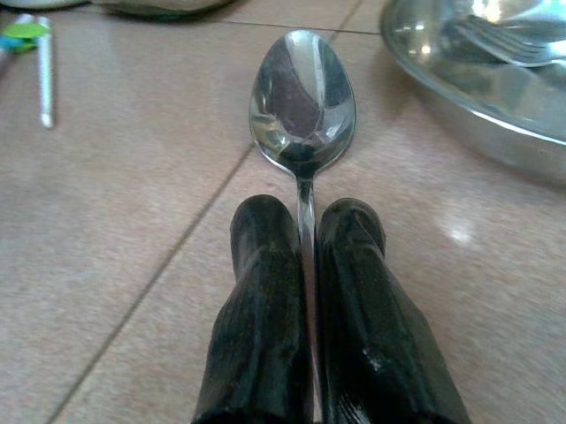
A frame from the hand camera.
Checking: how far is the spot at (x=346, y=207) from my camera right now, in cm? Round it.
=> 10
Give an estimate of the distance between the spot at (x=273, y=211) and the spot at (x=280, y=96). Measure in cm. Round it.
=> 6
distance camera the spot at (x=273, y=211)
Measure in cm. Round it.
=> 10
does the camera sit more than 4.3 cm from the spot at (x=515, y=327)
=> yes
